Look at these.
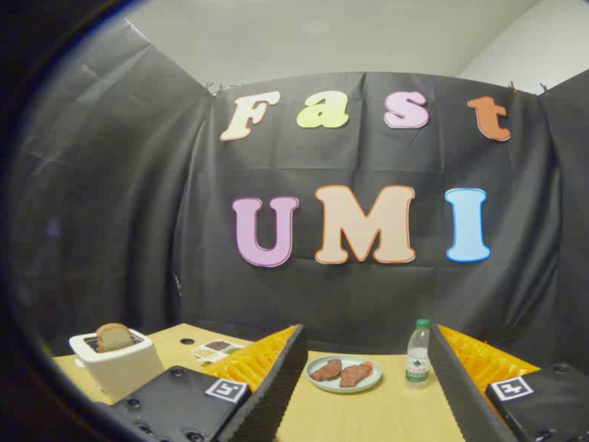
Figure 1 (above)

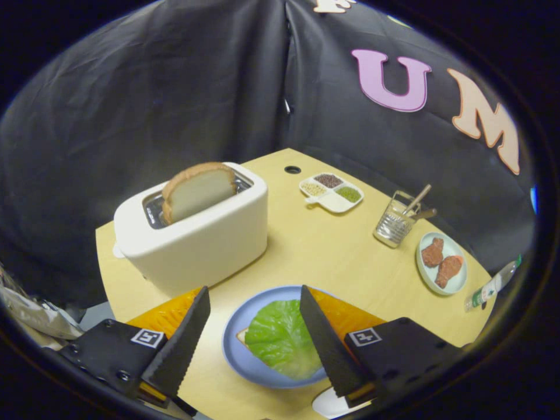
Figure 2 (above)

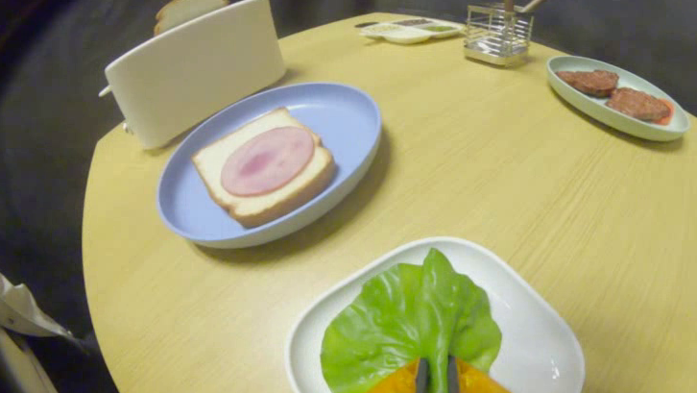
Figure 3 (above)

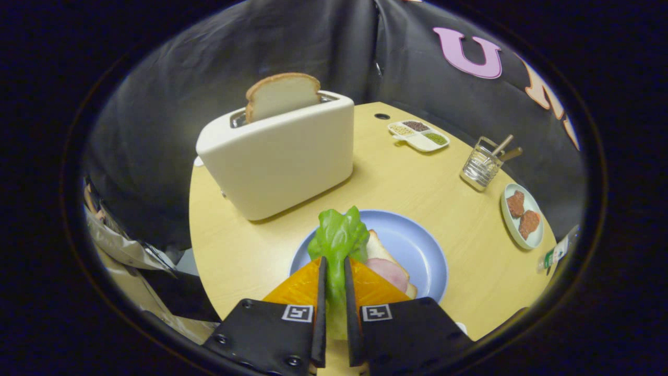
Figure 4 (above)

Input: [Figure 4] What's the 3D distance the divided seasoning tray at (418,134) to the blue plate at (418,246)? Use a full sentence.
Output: The distance from the divided seasoning tray at (418,134) to the blue plate at (418,246) is 0.354 meters.
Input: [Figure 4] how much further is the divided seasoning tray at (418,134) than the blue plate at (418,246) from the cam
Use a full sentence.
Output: The depth offset of the divided seasoning tray at (418,134) relative to the blue plate at (418,246) is 0.198 meters.
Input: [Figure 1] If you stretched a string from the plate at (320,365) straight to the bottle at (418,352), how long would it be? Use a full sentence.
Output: A string stretched from the plate at (320,365) to the bottle at (418,352) would measure 0.297 meters.
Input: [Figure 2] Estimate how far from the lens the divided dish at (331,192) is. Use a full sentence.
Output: Seen from the camera, the divided dish at (331,192) lies at a depth of 0.514 meters.
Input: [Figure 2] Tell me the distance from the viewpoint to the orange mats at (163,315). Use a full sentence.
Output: Along the camera's viewing axis, the orange mats at (163,315) are 0.080 meters out.
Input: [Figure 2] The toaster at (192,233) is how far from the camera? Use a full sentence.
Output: In camera coordinates, the toaster at (192,233) has a depth of 0.191 meters.
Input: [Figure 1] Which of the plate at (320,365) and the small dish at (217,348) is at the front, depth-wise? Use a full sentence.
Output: Comparing the plate at (320,365) with the small dish at (217,348), the nearer to the camera is the plate.
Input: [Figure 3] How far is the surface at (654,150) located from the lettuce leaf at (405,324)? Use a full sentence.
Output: The vector from the surface at (654,150) to the lettuce leaf at (405,324) has a length of 0.334 meters.
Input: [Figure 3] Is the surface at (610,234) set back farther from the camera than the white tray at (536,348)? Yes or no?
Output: Yes
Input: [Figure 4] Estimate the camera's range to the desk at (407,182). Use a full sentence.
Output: The camera's distance to the desk at (407,182) comes out to 0.324 meters.
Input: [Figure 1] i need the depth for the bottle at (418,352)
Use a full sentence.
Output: The z-distance from the camera to the bottle at (418,352) is 0.416 meters.
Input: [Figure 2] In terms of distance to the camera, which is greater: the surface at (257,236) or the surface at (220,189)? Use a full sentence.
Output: Comparing the surface at (257,236) with the surface at (220,189), the object at greater depth is the surface at (257,236).
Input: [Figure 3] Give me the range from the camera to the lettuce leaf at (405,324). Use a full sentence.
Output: The depth of the lettuce leaf at (405,324) is 0.147 meters.
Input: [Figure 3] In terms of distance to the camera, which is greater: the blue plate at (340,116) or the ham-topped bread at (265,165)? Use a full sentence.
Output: Seen from the camera, of the blue plate at (340,116) and the ham-topped bread at (265,165) the further one is the blue plate.
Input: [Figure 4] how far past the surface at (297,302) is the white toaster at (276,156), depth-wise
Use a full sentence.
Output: The depth of the white toaster at (276,156) minus the depth of the surface at (297,302) comes out to 0.107 meters.
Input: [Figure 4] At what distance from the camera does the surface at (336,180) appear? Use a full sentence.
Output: In camera coordinates, the surface at (336,180) has a depth of 0.290 meters.
